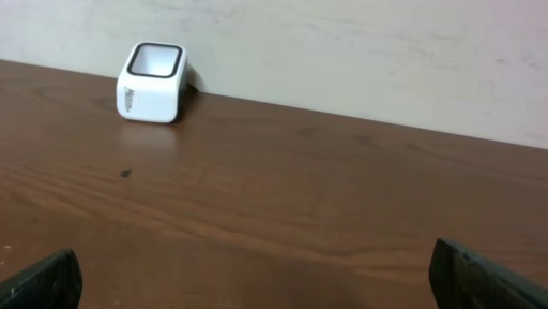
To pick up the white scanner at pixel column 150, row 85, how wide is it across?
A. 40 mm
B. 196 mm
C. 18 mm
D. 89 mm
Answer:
D
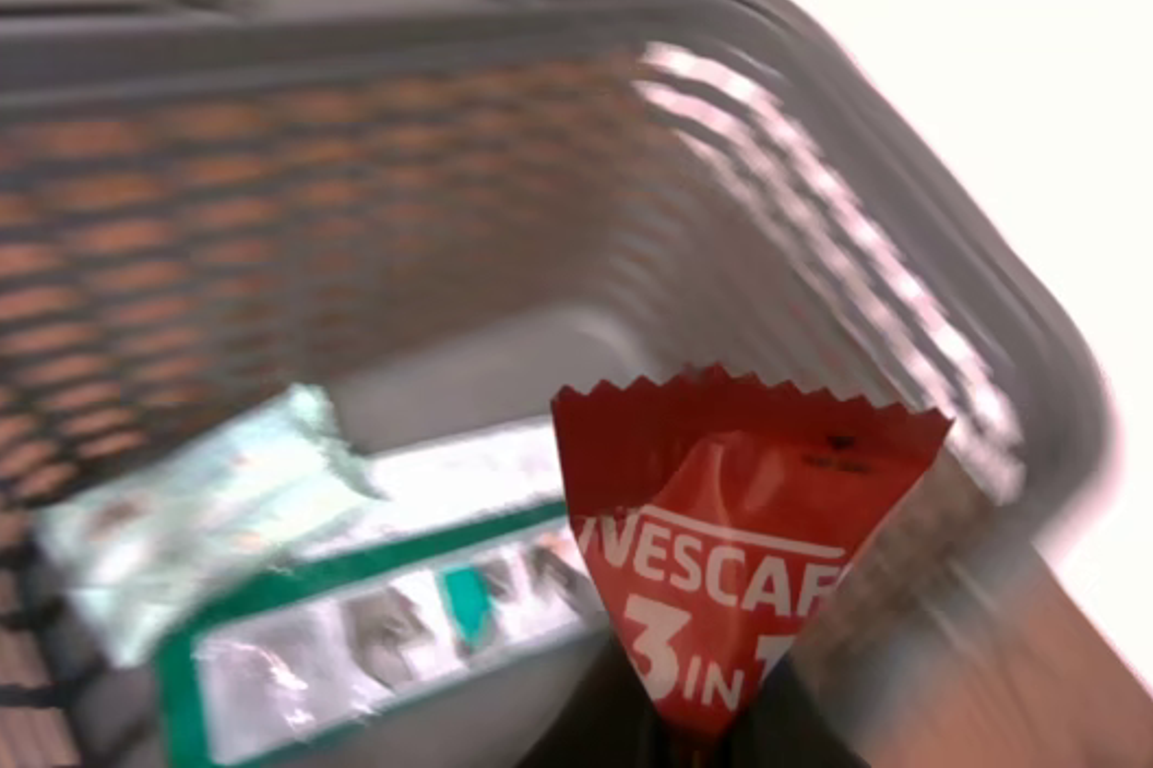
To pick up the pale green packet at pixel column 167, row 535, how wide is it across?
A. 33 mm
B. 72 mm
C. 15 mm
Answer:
B
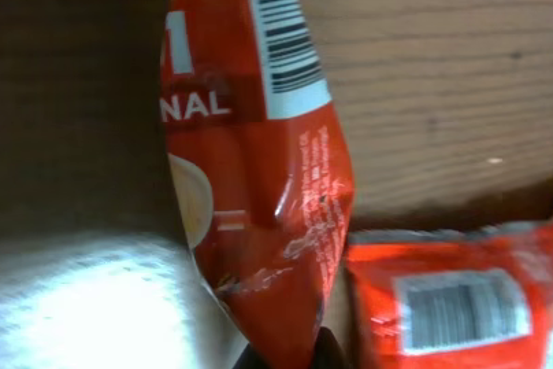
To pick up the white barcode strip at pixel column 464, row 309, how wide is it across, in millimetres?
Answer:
22 mm
